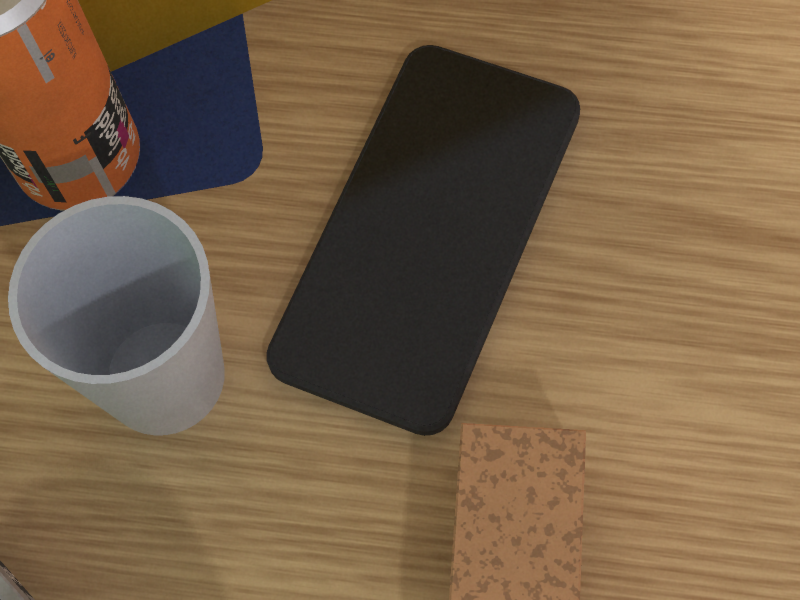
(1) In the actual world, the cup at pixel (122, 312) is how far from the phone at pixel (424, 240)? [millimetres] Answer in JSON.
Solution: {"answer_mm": 119}
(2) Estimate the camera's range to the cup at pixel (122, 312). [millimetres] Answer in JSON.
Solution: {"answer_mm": 571}
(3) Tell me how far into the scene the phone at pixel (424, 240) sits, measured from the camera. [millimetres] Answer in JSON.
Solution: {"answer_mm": 588}
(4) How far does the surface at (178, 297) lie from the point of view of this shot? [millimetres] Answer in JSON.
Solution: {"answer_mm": 564}
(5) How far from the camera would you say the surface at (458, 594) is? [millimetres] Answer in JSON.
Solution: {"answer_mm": 500}
